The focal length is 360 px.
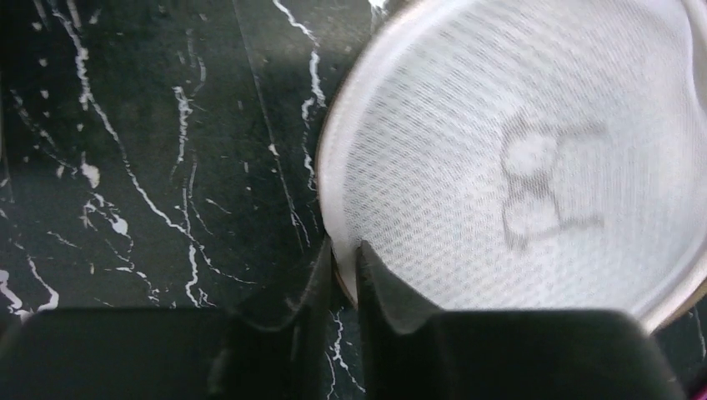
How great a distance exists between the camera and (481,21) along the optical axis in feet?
0.418

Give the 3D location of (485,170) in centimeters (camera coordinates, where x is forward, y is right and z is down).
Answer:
(14.4, 5.6, -1.3)

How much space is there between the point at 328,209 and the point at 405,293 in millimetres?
61

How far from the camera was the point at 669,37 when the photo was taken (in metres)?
0.134

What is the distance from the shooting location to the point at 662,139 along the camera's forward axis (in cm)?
14.6

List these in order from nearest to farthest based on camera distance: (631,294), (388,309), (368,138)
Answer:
(388,309)
(368,138)
(631,294)

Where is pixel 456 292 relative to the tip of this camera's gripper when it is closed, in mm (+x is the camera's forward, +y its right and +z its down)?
(12, 51, 21)

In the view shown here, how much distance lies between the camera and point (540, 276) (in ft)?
0.530

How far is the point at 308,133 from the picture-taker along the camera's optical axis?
0.137 metres

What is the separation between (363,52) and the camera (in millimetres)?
129

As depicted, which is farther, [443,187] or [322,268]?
[443,187]

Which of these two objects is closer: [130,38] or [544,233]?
[130,38]

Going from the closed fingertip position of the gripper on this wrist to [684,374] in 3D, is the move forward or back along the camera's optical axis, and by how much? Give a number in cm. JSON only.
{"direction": "forward", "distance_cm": 3.8}

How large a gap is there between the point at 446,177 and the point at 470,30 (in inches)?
2.13

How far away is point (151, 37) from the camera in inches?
4.84

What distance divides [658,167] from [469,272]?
8.9 centimetres

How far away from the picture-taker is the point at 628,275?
0.165 m

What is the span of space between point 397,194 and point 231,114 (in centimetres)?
7.0

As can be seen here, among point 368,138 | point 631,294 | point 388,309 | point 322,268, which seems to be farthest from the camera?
point 631,294

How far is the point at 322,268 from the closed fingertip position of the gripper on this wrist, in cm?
3.5

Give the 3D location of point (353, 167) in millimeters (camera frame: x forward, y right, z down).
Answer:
(140, 3, -14)

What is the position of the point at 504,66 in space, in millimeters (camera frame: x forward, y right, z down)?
(133, 58, -51)

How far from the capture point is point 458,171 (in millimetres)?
144

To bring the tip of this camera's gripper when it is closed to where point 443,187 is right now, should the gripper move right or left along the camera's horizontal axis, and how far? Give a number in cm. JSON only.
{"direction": "right", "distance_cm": 4.1}

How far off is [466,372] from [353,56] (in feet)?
0.394

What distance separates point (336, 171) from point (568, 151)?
3.70 inches
